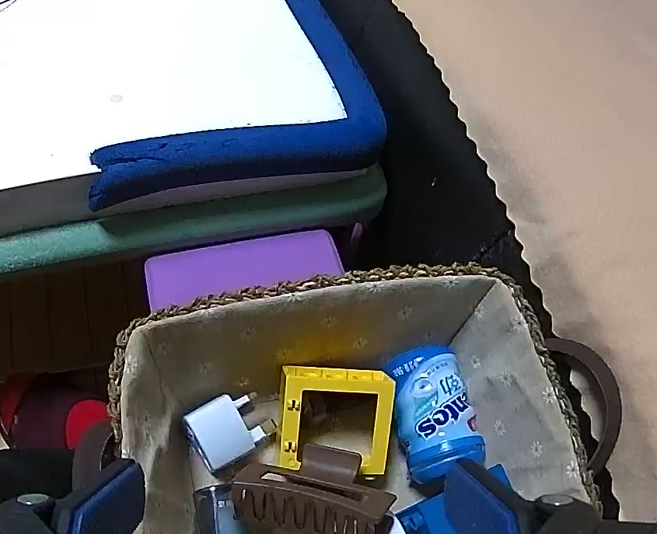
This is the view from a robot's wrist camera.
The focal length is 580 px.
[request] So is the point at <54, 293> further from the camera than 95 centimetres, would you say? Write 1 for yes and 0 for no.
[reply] 0
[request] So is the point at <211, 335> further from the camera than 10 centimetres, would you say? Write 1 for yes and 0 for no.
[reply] 1
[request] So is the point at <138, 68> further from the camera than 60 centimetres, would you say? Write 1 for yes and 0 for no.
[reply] 0
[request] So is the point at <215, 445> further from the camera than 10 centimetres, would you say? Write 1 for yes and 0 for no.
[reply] 1
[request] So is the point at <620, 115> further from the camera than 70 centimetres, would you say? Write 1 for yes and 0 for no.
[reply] 0
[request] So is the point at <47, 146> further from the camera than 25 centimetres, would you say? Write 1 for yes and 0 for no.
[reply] 1
